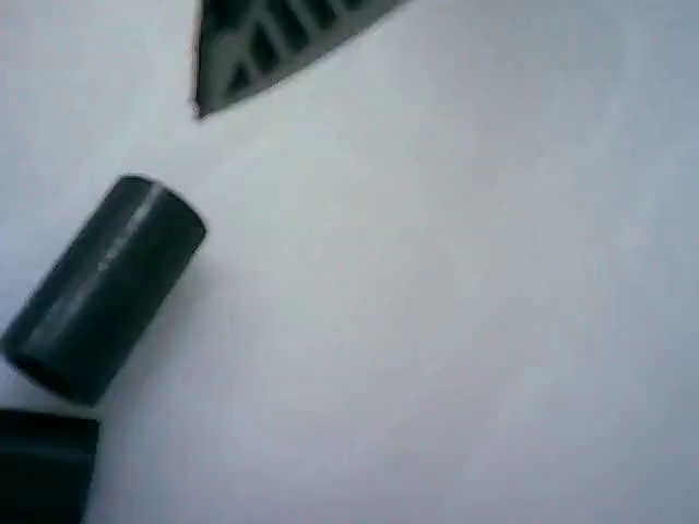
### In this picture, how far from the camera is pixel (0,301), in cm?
20.4

